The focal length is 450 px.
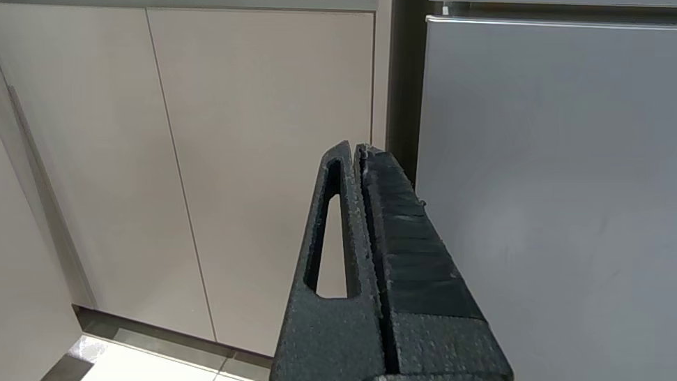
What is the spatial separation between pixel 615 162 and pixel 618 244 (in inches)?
3.95

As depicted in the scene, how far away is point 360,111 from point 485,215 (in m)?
0.199

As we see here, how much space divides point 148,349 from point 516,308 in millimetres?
829

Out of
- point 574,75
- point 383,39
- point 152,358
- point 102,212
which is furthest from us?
point 152,358

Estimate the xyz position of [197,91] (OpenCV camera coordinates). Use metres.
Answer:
(-0.201, -0.141, 0.624)

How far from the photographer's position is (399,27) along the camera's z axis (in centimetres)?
52.1

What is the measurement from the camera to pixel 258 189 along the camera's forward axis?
68.7 cm

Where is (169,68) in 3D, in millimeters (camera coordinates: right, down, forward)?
(-240, -172, 615)

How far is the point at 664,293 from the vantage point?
0.500 m

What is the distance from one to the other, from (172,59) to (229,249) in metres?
0.332

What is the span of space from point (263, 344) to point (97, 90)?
0.550 metres

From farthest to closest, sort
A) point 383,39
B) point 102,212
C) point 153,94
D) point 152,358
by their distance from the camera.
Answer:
1. point 152,358
2. point 102,212
3. point 153,94
4. point 383,39

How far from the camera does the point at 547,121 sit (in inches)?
17.32

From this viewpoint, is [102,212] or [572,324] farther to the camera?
[102,212]

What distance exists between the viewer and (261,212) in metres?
0.709

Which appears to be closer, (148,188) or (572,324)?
(572,324)

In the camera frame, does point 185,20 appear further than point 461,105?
Yes

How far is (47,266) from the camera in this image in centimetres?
82.4

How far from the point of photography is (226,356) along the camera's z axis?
1.009 metres

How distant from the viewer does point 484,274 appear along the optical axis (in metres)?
0.553

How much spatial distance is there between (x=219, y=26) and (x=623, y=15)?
1.438 feet

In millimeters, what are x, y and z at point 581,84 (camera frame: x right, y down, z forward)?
(221, -97, 413)

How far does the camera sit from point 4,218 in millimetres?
724
